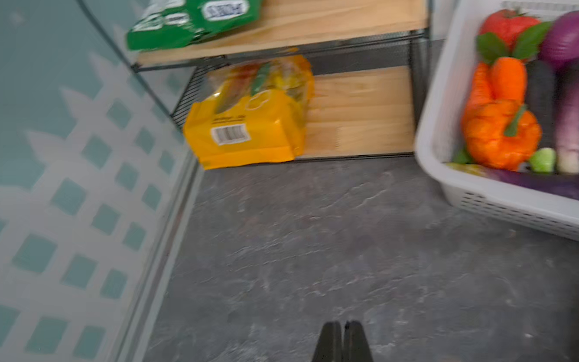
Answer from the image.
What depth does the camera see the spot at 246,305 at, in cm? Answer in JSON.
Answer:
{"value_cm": 32.7}
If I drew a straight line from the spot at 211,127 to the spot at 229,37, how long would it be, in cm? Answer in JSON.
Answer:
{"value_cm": 10.9}
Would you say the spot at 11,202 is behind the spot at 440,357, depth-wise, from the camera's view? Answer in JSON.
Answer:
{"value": true}
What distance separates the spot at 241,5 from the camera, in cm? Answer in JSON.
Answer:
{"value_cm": 27.5}
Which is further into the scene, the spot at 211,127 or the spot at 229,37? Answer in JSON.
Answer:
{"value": "spot at 211,127"}
